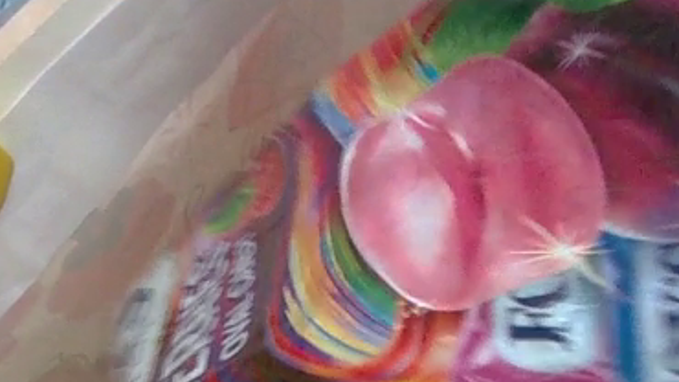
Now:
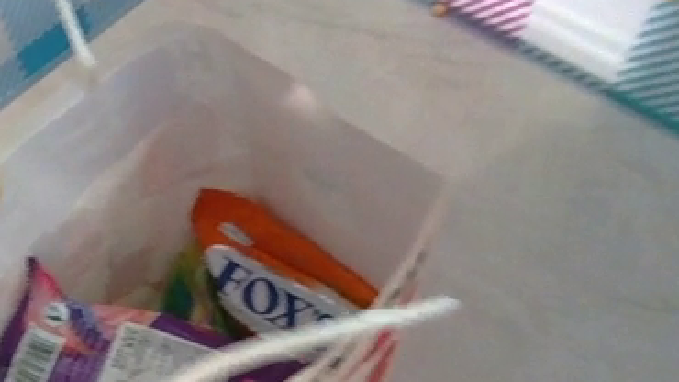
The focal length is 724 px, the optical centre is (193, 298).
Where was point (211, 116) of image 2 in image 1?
[342, 2]
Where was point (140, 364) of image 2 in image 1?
out of view
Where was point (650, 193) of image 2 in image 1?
out of view
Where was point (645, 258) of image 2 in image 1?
out of view
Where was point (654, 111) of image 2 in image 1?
out of view
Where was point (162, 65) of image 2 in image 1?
out of view
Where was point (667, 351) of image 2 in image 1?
out of view
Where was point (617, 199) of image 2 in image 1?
out of view
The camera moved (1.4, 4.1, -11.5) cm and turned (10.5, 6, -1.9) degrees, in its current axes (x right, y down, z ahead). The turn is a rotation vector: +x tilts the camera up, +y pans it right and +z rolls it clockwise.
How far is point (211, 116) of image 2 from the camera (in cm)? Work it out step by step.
Same point in image 1: (342, 2)
Lens distortion: small
With the camera's turn undone = (342, 2) rotated by (-10.5, -6, 1.9) degrees = (265, 154)
Parallax in x = 265 - 211 = 54 px
Pixels from centre = 265 - 193 = 72 px
Depth = (focal length · move right - pixels from centre · move ahead) / parallax = (724 · 1.4 - 72 · (-11.5)) / 54 = (1013.6 - (-828)) / 54 = 1841.6 / 54 = 34.1 cm
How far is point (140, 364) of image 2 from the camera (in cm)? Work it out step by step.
Same point in image 1: out of view, so can't triangulate
Depth ≈ 33.4 cm
